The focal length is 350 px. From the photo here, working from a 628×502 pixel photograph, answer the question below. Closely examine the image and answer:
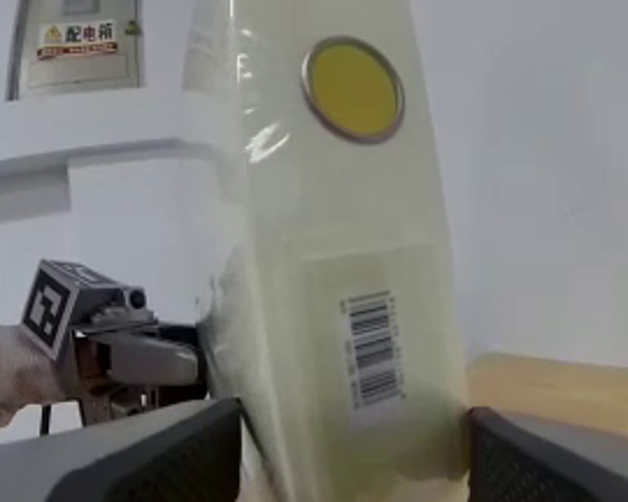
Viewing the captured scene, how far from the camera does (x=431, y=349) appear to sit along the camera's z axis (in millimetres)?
99

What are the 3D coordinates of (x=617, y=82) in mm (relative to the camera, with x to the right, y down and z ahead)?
(394, -218, 329)

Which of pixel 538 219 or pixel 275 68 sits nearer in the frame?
pixel 275 68

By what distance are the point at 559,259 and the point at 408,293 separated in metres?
0.515

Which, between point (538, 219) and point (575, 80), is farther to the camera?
point (538, 219)

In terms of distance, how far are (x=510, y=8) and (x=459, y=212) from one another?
37.5cm

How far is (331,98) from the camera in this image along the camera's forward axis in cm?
9.3

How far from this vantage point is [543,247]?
0.492 metres

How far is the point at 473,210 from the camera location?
601mm

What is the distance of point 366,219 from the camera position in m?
0.095

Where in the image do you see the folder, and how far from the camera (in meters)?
(331, 231), 0.094 meters

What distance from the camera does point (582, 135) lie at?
15.54 inches

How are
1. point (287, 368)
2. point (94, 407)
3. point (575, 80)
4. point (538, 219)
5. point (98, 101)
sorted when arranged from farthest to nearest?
point (98, 101) → point (538, 219) → point (575, 80) → point (94, 407) → point (287, 368)

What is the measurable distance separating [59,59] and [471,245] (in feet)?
4.300

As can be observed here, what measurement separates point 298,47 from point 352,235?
0.056 metres

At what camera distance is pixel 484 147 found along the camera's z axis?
1.802 feet

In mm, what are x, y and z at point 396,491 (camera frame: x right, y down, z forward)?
(24, 76, 98)

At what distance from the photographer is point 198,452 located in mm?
95
